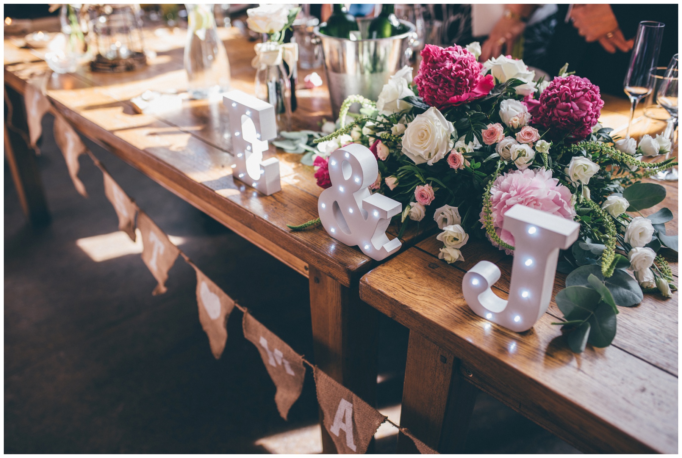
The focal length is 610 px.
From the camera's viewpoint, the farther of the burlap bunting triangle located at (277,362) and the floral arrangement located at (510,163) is the burlap bunting triangle.
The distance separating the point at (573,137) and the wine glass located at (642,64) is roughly 0.35 metres.
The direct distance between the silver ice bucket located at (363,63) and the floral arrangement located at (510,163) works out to 0.41 metres.
